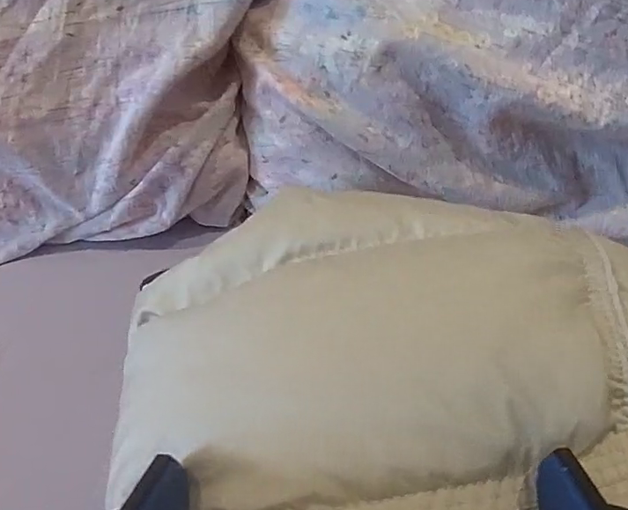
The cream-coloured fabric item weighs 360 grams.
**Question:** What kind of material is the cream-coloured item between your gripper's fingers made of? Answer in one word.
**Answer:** Fabric

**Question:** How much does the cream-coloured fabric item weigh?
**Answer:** 360 grams

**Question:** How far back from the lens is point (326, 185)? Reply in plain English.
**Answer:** Approximately 320 millimeters.

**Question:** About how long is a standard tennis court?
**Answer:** A standard tennis court is about 23.8 metres (78 feet) long.

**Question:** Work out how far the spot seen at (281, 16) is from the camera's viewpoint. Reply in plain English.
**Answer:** 305 millimeters.

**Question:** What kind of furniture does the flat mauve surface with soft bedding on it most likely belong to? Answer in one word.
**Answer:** Bed

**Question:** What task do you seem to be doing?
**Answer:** I seem to be handling or folding a cream-coloured cloth item on a bed.

